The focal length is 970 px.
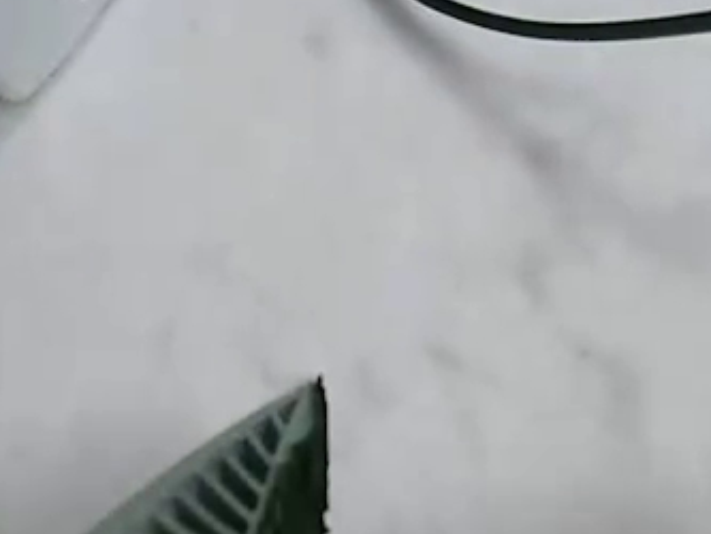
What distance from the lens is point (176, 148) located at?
0.192 meters

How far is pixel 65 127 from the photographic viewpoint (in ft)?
0.639

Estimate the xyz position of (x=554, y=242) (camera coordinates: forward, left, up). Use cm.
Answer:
(17.8, -3.7, 0.5)

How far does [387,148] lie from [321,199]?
16 millimetres

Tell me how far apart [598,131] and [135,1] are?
9.9 centimetres

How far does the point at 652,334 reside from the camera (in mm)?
170

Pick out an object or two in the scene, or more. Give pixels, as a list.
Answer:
- short cord stub (598,24)

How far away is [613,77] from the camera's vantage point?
0.187m

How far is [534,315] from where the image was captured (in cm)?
17.4

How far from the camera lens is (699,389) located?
0.166 meters

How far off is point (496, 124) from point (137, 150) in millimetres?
71

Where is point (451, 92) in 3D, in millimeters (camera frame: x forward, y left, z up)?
(190, -19, 34)

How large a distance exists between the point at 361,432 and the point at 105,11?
10.2cm

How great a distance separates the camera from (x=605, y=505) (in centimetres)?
16.2

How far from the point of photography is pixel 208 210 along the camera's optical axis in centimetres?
18.7
